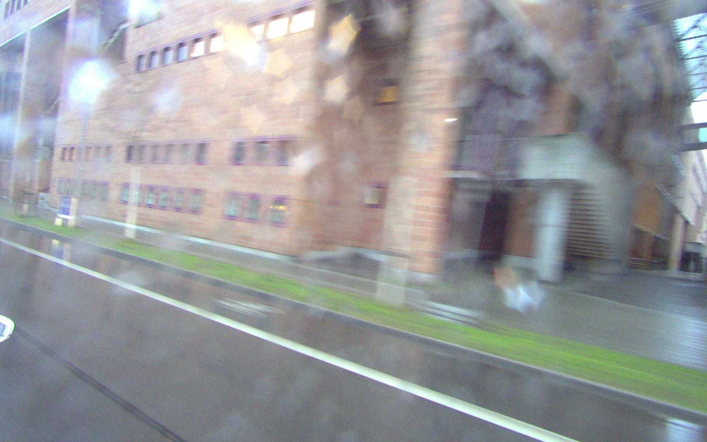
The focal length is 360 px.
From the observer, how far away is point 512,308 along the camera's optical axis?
841 cm

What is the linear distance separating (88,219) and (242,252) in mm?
13247

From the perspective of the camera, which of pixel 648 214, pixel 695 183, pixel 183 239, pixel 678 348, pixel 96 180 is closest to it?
pixel 678 348

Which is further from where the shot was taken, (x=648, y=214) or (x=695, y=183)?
(x=695, y=183)

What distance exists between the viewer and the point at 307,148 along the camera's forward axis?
12.0 metres

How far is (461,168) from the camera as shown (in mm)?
14026

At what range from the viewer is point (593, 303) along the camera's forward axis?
1003 cm

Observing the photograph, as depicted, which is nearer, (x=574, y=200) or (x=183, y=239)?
(x=574, y=200)

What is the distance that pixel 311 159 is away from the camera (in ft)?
40.0

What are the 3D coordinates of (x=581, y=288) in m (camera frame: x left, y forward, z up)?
(-7.61, 12.20, -1.85)

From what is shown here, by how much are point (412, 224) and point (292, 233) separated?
4.19 meters

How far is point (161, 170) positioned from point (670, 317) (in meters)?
19.1

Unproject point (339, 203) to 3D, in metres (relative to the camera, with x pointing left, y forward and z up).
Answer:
(0.59, 13.80, 0.99)

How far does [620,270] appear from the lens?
1712cm

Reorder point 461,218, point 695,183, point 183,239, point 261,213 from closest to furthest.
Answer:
point 261,213
point 183,239
point 461,218
point 695,183

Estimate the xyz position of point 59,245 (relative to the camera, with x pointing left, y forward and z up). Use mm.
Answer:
(12184, 14988, -562)

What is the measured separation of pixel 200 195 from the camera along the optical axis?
15.5 meters

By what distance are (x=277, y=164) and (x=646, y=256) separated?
35600mm

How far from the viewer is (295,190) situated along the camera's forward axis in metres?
12.1

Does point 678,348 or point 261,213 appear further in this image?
point 261,213

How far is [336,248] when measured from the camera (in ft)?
45.9

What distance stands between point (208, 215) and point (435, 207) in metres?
9.31

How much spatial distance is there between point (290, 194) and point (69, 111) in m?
19.8
